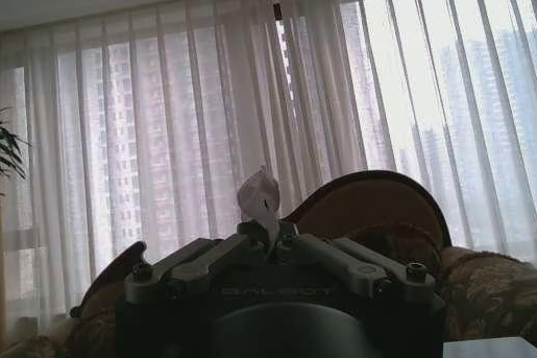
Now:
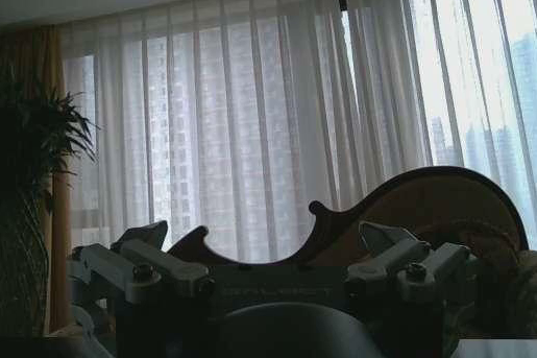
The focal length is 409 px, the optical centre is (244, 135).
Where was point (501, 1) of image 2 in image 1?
[423, 11]
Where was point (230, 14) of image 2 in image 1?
[167, 23]
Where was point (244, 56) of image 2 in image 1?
[182, 66]
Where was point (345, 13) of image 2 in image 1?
[280, 22]
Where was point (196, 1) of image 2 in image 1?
[131, 11]
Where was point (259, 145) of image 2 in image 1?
[199, 155]
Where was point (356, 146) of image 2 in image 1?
[294, 153]
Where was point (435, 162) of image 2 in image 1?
[369, 165]
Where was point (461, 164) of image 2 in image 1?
[392, 167]
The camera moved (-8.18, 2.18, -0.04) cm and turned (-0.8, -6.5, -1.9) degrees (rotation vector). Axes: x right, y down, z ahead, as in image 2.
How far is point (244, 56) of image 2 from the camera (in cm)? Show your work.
In image 1: (182, 66)
Lens distortion: small
With the camera's turn undone = (182, 66) rotated by (0.8, 6.5, 1.9) degrees = (231, 60)
Disparity in x = 231 - 244 = -13 px
Pixels from centre = 231 - 244 = -13 px
Depth = (focal length × move right - pixels from centre × move ahead) / disparity = (409 × (-8.18) - (-13) × (-0.04)) / (-13) = (-3345.62 - 0.52) / (-13) = -3346.14 / (-13) = 257.4 cm
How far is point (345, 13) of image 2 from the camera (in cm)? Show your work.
In image 1: (280, 22)
Lens distortion: small
With the camera's turn undone = (280, 22) rotated by (0.8, 6.5, 1.9) degrees = (332, 16)
Disparity in x = 332 - 345 = -13 px
Pixels from centre = 332 - 244 = 88 px
Depth = (focal length × move right - pixels from centre × move ahead) / disparity = (409 × (-8.18) - 88 × (-0.04)) / (-13) = (-3345.62 - (-3.52)) / (-13) = -3342.1 / (-13) = 257.1 cm
